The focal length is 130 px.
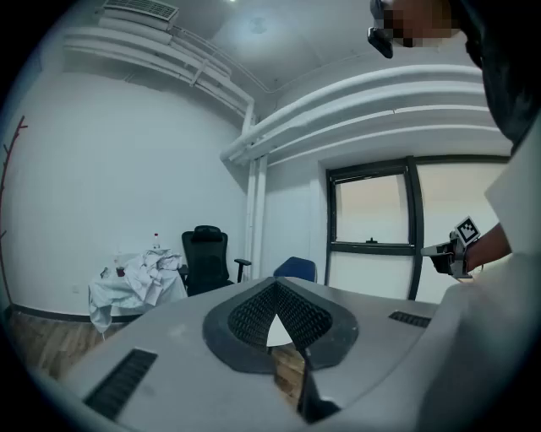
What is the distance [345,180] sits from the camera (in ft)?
4.255

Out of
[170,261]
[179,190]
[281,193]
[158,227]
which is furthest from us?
[281,193]

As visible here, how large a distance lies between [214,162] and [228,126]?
686mm

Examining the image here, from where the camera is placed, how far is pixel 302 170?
1359 mm

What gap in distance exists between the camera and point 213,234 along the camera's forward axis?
1.331 m

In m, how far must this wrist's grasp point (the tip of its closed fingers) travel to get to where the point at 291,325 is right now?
0.044

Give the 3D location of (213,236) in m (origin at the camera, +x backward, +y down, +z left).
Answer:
(-1.333, 0.235, 0.651)

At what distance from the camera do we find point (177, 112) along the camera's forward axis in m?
1.058

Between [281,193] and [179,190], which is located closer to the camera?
[179,190]

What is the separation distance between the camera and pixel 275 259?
145.6 cm

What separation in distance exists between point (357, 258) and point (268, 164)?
1.595 metres

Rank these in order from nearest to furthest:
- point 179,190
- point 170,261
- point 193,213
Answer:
point 170,261
point 179,190
point 193,213

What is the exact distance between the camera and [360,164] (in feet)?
3.898

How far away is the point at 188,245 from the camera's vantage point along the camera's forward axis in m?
1.146

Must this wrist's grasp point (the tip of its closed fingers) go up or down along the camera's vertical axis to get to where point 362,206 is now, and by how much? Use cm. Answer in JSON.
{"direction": "up", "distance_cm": 15.2}

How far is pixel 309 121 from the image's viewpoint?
943 mm

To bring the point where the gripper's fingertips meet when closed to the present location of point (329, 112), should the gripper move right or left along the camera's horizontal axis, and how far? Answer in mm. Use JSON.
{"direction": "right", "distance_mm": 454}

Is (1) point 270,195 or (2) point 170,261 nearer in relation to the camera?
(2) point 170,261

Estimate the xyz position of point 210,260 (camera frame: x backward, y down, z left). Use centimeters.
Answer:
(-126.1, 48.5, 67.2)

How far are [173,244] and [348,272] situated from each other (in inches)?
72.67

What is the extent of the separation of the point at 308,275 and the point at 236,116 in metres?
2.396

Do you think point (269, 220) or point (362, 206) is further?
point (269, 220)

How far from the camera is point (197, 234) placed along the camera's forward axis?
1207 millimetres

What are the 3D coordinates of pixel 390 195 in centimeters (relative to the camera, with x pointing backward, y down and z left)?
(-100.4, -20.3, -117.7)

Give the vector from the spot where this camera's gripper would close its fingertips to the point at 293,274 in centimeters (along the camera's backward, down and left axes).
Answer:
(-91.9, 45.4, -17.5)

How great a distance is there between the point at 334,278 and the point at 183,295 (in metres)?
1.440

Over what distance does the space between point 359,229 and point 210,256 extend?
63.75 inches
